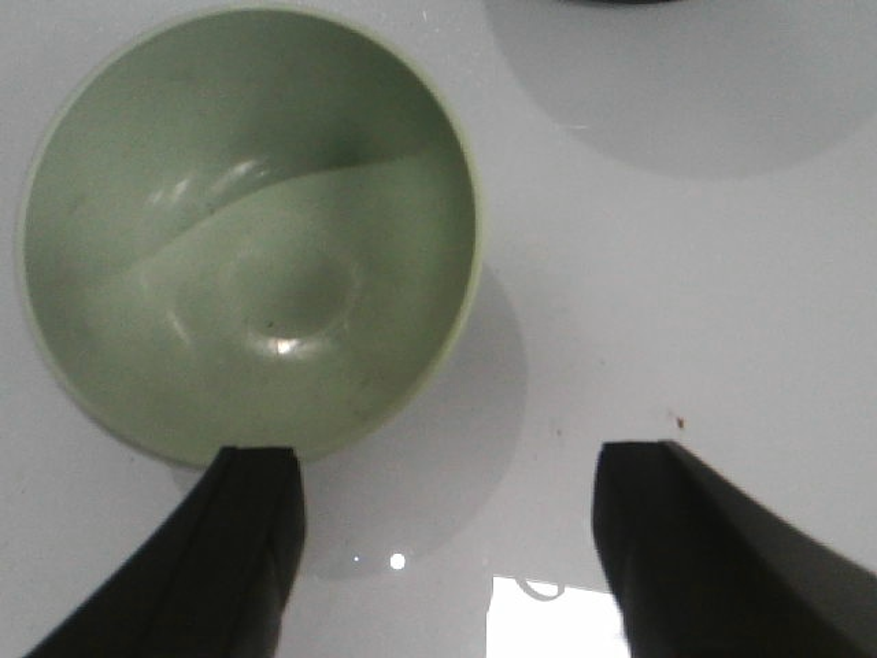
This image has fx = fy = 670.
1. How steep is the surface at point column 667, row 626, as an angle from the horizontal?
approx. 77 deg
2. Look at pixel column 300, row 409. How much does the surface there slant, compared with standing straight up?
approx. 67 deg
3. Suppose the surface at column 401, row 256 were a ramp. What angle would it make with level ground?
approx. 44 deg
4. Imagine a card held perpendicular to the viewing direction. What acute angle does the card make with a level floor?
approx. 8 deg
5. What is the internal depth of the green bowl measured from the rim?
approx. 5.3 cm
